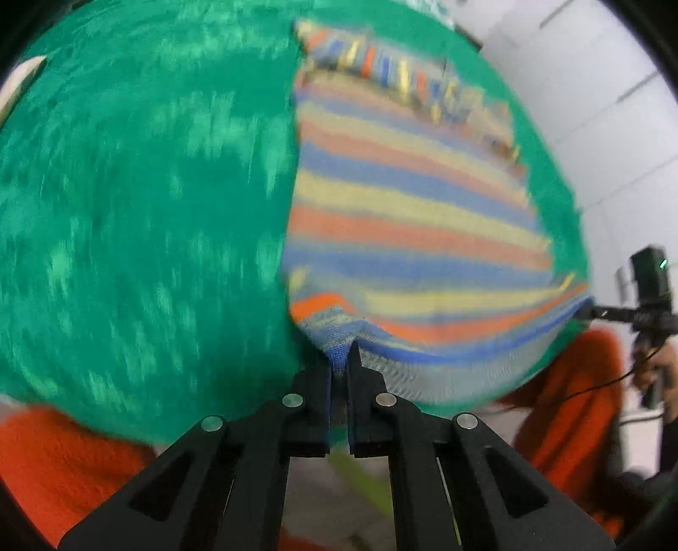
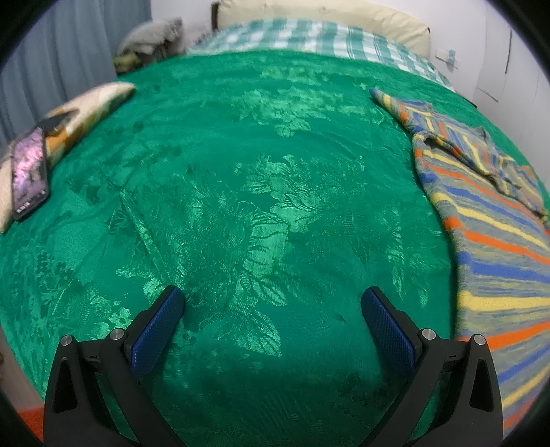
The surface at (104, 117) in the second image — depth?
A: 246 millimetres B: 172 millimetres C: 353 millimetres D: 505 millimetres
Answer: A
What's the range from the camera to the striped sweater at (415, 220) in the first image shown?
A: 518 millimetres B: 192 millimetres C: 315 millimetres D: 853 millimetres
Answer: B
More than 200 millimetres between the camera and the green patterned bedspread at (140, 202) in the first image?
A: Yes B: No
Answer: B
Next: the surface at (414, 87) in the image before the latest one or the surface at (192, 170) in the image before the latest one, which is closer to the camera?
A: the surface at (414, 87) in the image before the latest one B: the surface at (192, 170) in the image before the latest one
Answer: B
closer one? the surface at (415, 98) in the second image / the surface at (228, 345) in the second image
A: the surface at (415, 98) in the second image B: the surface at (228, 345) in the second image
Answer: B
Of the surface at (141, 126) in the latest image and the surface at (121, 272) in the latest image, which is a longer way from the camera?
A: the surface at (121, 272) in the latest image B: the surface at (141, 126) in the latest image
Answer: B
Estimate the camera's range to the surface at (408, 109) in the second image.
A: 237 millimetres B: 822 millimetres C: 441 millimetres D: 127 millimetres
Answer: A
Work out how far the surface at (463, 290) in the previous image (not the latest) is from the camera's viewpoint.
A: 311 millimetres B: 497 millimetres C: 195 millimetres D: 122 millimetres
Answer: C
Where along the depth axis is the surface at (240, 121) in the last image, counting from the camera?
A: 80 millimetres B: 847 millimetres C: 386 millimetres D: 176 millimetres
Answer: D
